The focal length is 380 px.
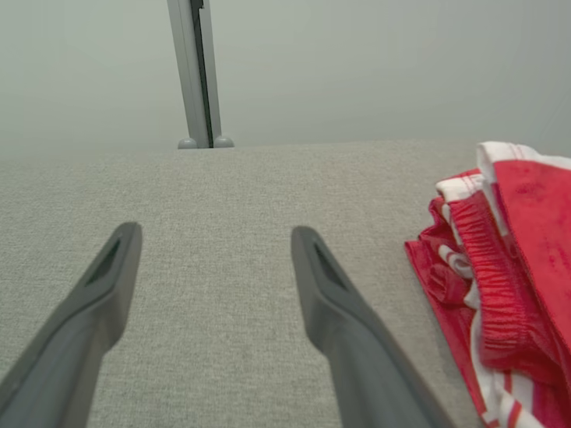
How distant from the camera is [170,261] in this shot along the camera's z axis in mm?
269

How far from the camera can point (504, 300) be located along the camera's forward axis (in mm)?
183

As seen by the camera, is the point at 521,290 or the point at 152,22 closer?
the point at 521,290

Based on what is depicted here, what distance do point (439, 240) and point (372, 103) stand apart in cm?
48.9

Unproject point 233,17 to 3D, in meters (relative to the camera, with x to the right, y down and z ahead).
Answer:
(-0.084, -0.318, 0.606)

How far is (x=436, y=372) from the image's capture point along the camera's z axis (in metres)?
0.216

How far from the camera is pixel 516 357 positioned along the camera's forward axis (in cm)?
18.9

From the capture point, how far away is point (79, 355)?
6.4 cm

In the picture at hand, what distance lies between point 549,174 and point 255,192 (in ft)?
0.693

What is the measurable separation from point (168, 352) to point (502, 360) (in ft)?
0.551

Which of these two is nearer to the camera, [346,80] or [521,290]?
[521,290]

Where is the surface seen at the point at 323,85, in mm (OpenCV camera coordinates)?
(63, -224, 679)

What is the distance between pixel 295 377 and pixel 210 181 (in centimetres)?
21.3

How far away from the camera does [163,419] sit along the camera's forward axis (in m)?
0.184

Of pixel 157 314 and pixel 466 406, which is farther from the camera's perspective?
pixel 157 314

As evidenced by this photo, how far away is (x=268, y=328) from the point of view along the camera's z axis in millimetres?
229

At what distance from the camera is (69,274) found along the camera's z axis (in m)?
0.256

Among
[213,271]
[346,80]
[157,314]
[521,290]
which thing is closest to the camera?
[521,290]

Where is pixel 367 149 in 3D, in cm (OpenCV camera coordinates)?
(8.7, -7.2, 43.7)

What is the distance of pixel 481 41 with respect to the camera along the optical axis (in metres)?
0.648

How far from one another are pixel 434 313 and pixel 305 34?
1.718 ft

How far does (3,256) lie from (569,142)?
34.94 inches

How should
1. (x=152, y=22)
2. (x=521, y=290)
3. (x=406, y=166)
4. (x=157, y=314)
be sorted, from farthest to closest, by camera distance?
(x=152, y=22) → (x=406, y=166) → (x=157, y=314) → (x=521, y=290)
